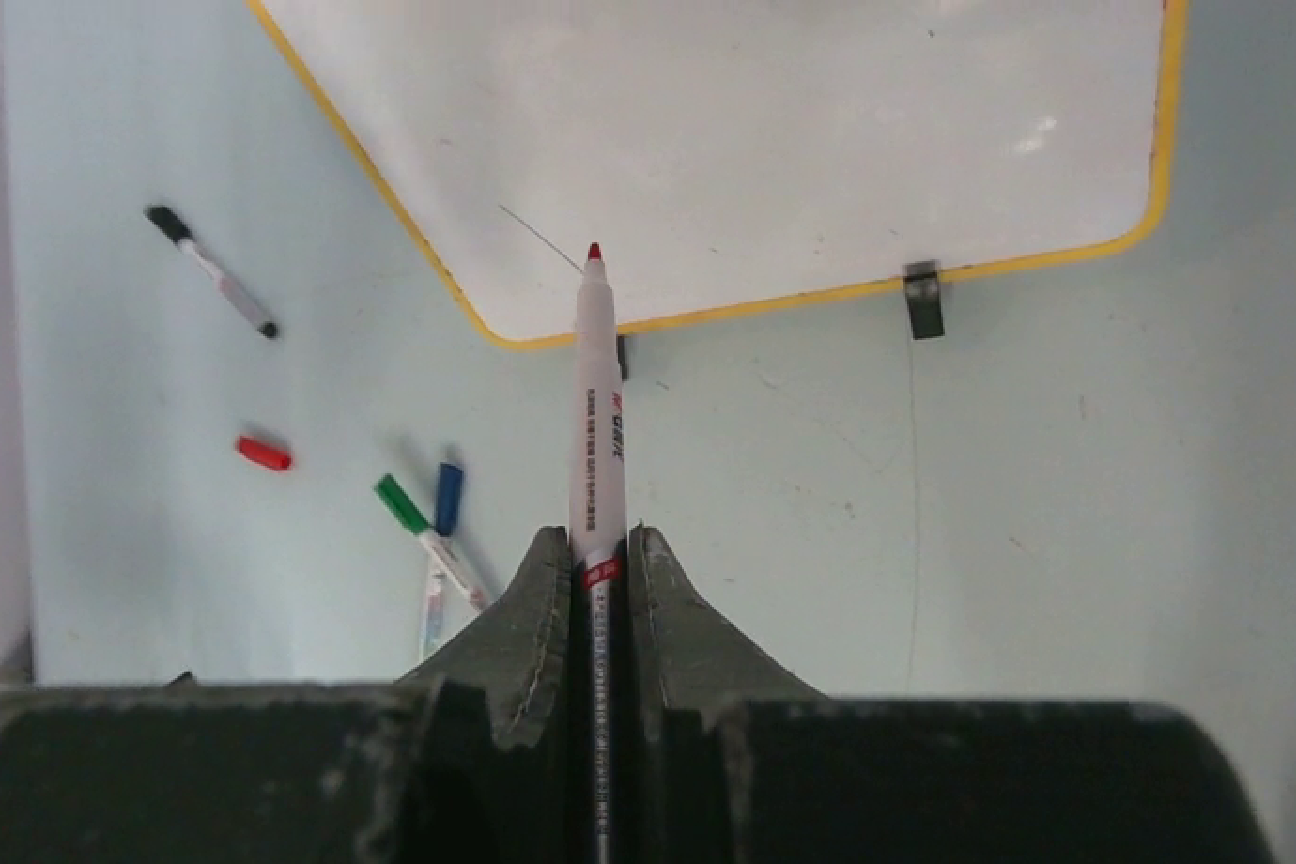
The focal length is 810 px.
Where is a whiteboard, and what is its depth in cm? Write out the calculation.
Pixel: (787, 145)
Opposite edges: (369, 173), (1165, 173)
Apparent span = 1165 - 369 = 796 px
Physical span ≈ 30.8 cm
Distance = focal length * physical span / apparent span = 810 * 30.8 / 796 = 31.3 cm
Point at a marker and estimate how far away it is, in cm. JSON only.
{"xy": [162, 216], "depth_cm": 54.7}
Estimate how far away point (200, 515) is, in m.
0.564
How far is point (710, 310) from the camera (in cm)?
37.4
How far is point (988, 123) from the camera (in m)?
0.278
